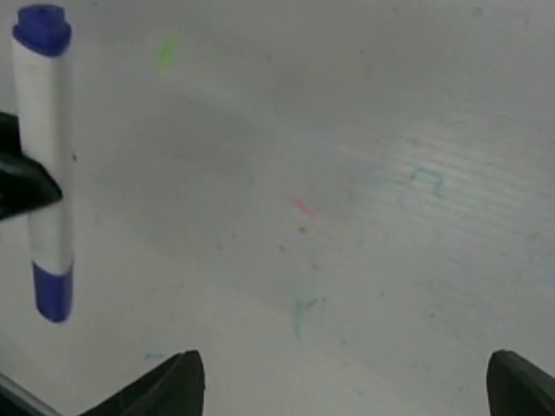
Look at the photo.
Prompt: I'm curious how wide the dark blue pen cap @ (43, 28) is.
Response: 1.2 centimetres

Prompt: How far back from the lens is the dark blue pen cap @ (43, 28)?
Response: 15.2 centimetres

